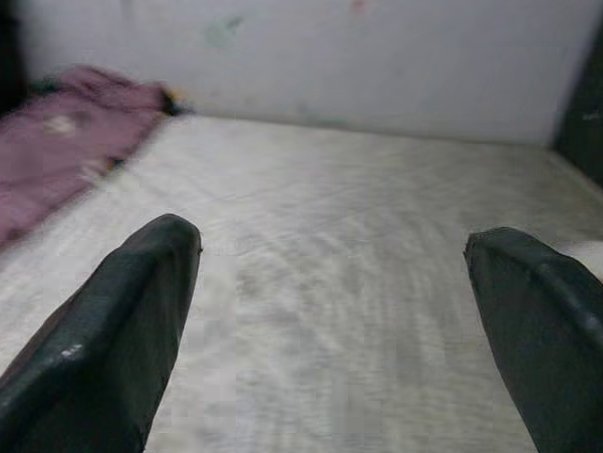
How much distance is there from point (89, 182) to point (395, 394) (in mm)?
783

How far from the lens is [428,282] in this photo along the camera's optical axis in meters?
0.713

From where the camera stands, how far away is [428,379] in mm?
540

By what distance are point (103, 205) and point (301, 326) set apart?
0.525 metres

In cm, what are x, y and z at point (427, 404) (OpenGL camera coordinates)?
(15.6, -21.9, -50.8)

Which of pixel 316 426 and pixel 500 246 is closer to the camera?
pixel 500 246

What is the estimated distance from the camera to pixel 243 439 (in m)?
0.455

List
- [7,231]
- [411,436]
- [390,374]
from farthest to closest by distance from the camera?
[7,231] → [390,374] → [411,436]

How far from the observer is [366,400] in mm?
507

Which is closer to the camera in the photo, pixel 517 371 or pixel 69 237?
pixel 517 371

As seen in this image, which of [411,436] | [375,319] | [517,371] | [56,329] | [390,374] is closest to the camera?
[56,329]

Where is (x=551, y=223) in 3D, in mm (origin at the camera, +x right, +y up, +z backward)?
(559, 7, -916)

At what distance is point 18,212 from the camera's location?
77.3cm

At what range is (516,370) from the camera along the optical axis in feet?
0.272

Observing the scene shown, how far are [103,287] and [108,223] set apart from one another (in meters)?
0.819

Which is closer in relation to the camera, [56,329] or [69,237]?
[56,329]

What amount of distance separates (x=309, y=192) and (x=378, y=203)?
163 mm

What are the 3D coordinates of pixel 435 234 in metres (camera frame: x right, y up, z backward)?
(0.276, -0.016, -0.844)

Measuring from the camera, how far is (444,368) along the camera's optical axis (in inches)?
21.97

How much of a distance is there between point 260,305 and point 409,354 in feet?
0.755

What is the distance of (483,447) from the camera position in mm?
467

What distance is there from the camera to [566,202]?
100.8 cm

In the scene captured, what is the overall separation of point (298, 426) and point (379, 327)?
0.659 ft
